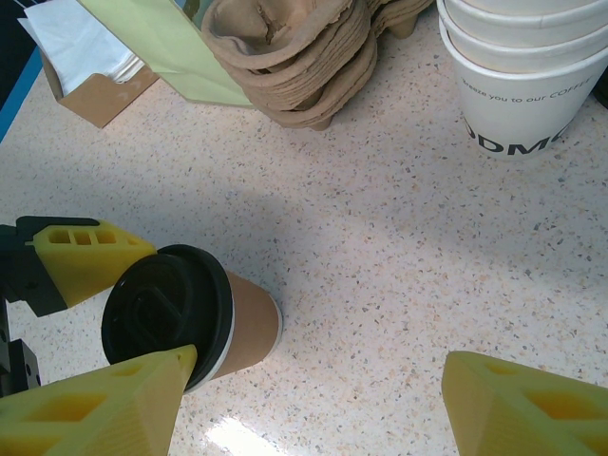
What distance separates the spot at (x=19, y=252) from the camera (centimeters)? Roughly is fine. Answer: 18 cm
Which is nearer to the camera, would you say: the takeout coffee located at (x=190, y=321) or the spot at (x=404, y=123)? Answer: the takeout coffee located at (x=190, y=321)
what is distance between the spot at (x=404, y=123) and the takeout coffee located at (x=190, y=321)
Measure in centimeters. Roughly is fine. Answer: 23 cm
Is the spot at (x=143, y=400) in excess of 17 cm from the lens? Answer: no
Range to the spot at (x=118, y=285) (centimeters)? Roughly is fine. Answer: 21 cm
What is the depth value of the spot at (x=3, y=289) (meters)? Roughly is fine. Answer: 0.19 m
